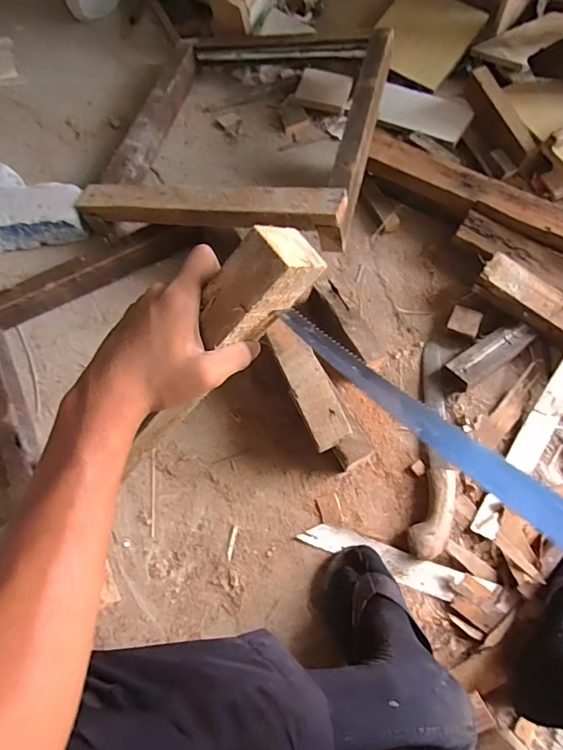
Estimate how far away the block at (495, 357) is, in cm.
76.7
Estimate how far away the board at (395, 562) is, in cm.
67.2
